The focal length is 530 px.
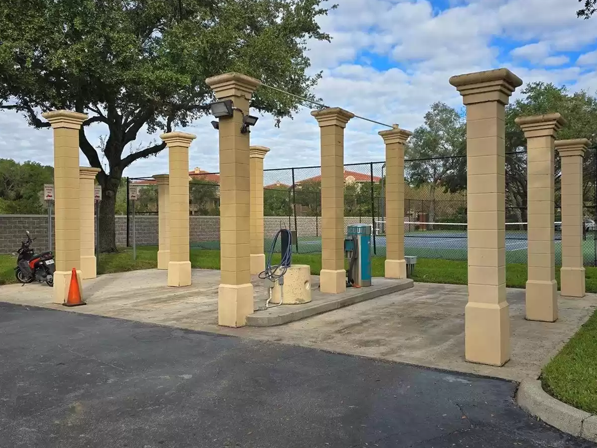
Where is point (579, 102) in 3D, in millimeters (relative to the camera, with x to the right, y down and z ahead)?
(18570, -8012, 34867)

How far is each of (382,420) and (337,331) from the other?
10.8 feet

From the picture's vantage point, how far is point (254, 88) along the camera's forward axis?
8.25 metres

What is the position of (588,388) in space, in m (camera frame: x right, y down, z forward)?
(2.44, 1.39, 4.44)

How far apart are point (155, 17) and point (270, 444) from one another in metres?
16.3

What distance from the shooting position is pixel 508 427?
405 cm

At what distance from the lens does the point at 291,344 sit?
22.2 feet

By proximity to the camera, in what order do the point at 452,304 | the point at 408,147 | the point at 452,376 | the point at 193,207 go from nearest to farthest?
the point at 452,376 → the point at 452,304 → the point at 193,207 → the point at 408,147

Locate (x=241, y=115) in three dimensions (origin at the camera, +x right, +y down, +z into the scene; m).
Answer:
(-0.86, -1.63, 7.96)

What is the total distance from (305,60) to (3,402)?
1695cm

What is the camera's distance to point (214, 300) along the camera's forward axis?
10.3 m

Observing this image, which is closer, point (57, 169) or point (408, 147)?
point (57, 169)

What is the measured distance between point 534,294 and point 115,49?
13006 mm

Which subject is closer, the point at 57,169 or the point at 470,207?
the point at 470,207

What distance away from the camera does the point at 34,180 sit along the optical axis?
185 feet

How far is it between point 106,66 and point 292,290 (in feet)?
33.3

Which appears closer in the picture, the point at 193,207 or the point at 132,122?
the point at 132,122

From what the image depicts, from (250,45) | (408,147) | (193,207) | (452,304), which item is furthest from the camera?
(408,147)

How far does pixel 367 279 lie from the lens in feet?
36.5

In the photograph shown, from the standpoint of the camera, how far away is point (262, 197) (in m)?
14.8

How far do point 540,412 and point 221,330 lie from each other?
4564 mm

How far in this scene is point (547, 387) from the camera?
463cm

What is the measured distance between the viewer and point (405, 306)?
9356 millimetres
